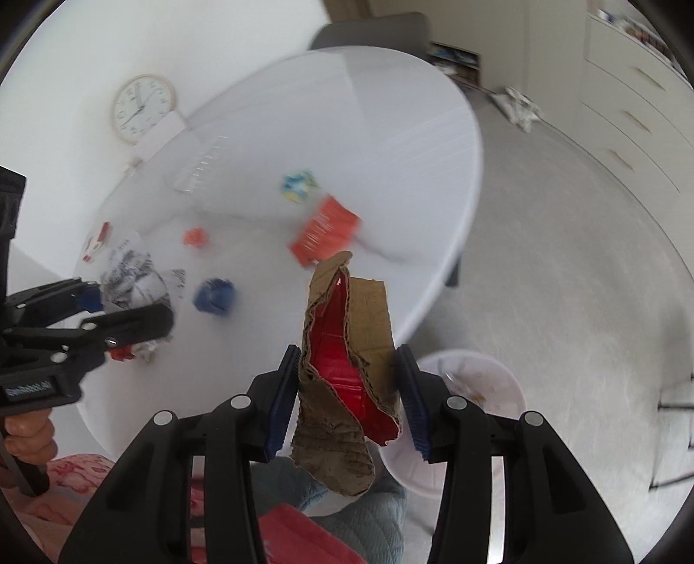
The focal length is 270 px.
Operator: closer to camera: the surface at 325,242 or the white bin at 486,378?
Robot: the surface at 325,242
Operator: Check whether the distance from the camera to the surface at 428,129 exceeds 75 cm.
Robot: nope
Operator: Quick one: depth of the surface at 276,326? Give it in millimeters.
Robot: 249 mm
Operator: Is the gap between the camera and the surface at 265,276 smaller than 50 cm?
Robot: yep
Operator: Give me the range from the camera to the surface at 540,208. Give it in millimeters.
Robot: 957 mm
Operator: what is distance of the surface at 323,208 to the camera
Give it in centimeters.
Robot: 26 cm
